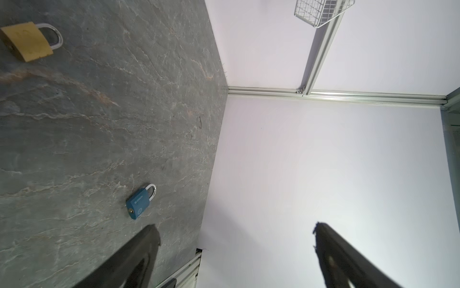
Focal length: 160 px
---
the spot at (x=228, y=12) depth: 535 millimeters
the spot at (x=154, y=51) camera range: 301 millimeters
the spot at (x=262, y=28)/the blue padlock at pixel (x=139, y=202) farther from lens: the spot at (x=262, y=28)
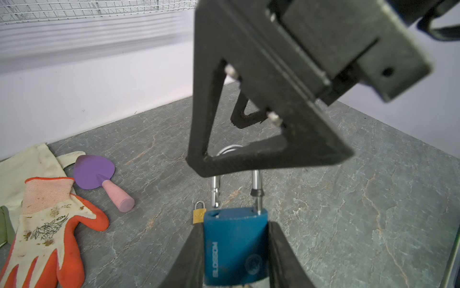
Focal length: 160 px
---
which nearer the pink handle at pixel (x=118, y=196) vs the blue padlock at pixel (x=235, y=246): the blue padlock
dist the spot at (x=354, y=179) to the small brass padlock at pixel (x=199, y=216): 350 millimeters
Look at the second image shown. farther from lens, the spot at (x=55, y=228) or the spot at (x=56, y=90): the spot at (x=56, y=90)
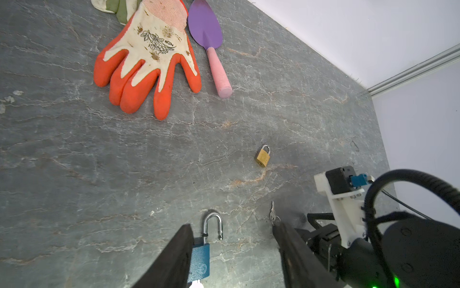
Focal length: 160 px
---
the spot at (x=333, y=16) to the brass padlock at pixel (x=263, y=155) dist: 499 millimeters
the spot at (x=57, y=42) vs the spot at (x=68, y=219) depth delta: 36 millimeters
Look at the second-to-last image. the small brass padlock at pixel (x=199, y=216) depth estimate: 300 millimeters
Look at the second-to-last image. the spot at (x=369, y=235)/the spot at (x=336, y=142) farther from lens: the spot at (x=369, y=235)
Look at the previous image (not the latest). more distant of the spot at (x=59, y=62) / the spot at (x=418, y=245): the spot at (x=59, y=62)
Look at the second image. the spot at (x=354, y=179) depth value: 370 millimeters
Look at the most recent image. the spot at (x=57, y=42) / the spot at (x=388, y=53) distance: 914 millimeters
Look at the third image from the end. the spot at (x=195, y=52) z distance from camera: 453 millimeters
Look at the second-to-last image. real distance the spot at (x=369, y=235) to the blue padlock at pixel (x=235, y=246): 335 millimeters
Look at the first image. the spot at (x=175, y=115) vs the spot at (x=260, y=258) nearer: the spot at (x=175, y=115)
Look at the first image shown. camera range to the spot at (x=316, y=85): 761 millimeters
